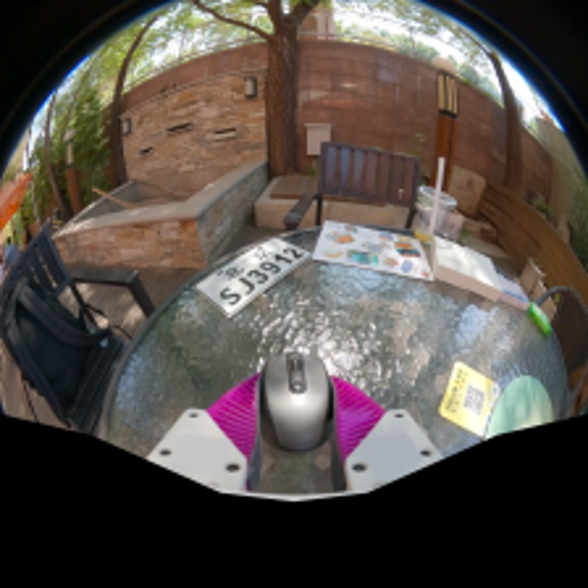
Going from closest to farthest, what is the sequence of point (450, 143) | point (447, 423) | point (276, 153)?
point (447, 423)
point (450, 143)
point (276, 153)

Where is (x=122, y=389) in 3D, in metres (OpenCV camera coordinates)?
(-0.197, 0.111, 0.187)

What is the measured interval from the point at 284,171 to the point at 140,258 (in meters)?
2.013

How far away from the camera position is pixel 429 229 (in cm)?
40.6

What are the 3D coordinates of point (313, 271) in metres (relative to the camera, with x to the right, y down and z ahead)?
(0.029, -0.033, 0.346)

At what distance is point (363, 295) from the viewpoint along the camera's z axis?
30.7 cm

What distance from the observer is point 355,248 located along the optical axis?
394 millimetres

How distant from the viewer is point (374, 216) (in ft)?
6.369

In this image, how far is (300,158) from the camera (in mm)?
2733

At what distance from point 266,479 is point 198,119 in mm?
3532

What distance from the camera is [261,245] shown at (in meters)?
0.396

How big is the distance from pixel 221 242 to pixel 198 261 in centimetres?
29.8

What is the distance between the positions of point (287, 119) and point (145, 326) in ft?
9.666

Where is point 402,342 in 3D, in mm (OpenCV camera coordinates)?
(129, 58, 247)

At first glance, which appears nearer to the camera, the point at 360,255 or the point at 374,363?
the point at 374,363

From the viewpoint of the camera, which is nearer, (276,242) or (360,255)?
(360,255)

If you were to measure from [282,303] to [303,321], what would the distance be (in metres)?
0.040

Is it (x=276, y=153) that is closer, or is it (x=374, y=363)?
(x=374, y=363)

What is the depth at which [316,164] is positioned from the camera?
2707 millimetres

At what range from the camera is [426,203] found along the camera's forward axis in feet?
1.227

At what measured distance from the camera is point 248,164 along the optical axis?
2490mm

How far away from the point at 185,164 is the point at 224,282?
3.383 m

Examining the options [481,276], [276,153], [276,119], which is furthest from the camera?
[276,153]
